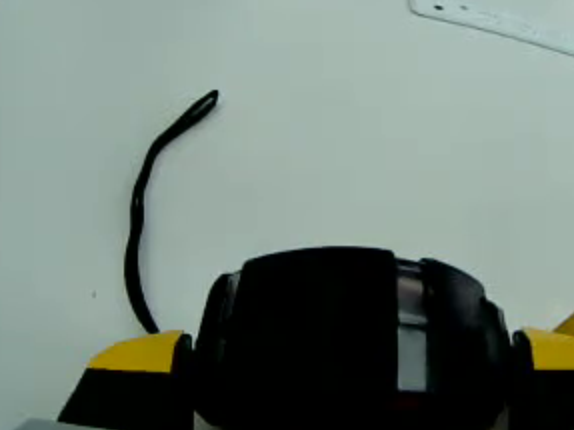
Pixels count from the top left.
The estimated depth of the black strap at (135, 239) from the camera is 17.9cm.
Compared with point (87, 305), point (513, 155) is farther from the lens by 7.4cm.
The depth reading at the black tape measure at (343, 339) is 8.0cm.
